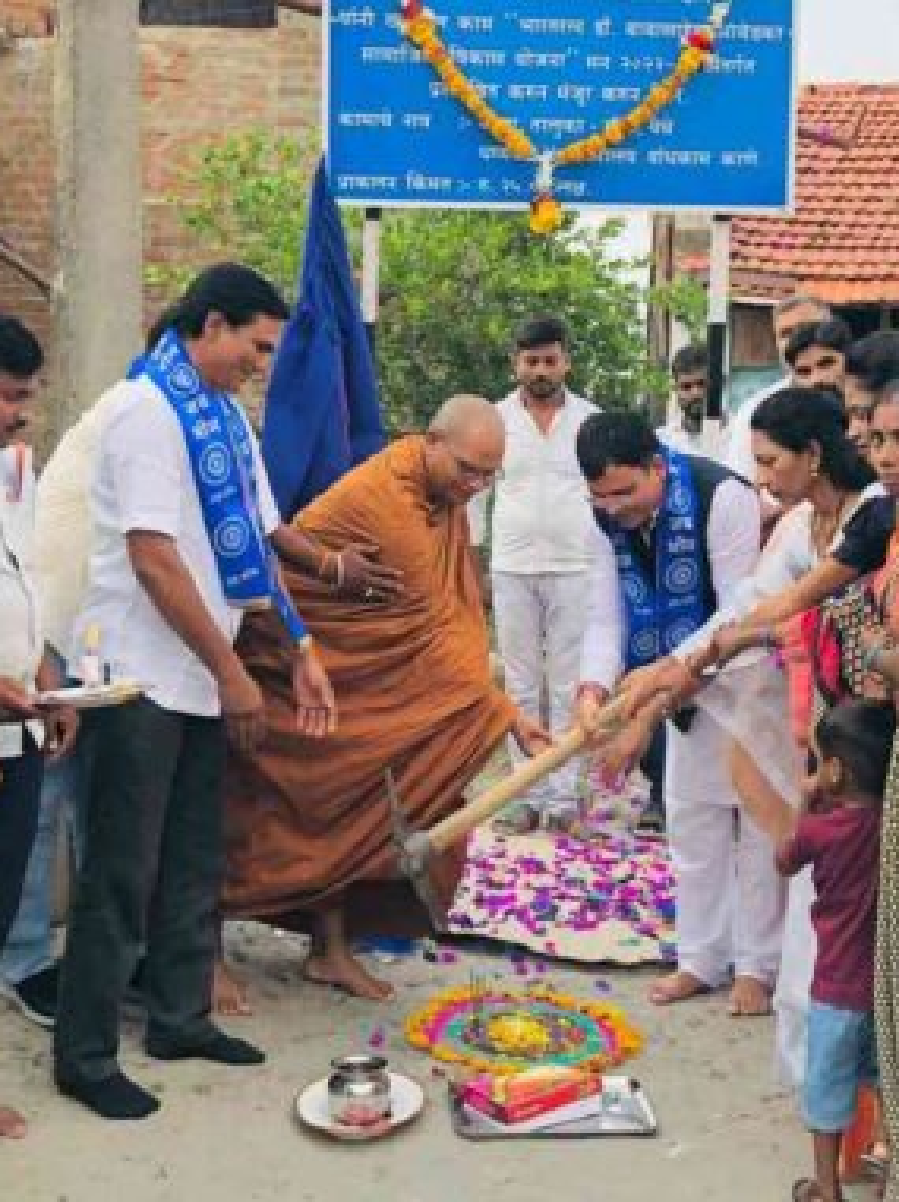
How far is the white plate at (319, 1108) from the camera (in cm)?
403.5
